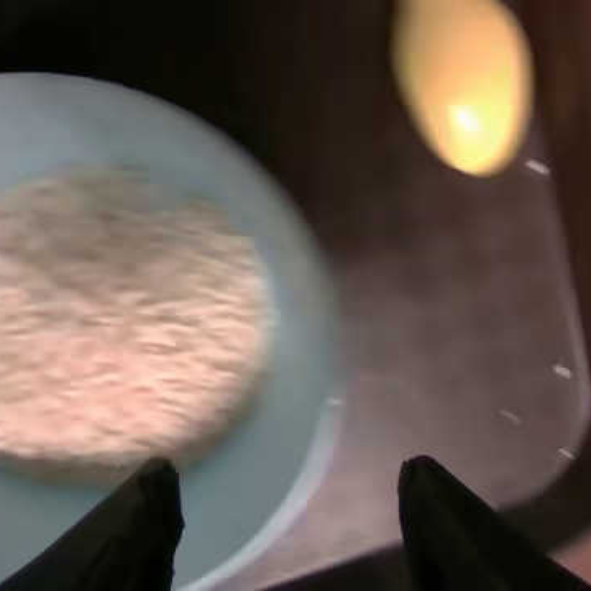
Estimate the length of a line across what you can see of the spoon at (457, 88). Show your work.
True size ≈ 3.8 cm
Opposite edges: (399, 88), (532, 88)
Apparent size = 532 - 399 = 133 px
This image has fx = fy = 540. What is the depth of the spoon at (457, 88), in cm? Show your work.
Depth = focal length × true size / apparent size = 540 × 3.8 / 133 = 15.4 cm
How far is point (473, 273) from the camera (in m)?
0.16
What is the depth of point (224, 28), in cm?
14.4
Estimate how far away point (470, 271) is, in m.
0.16
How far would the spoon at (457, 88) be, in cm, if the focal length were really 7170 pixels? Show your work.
Depth = focal length × true size / apparent size = 7170 × 3.8 / 133 = 204.9 cm
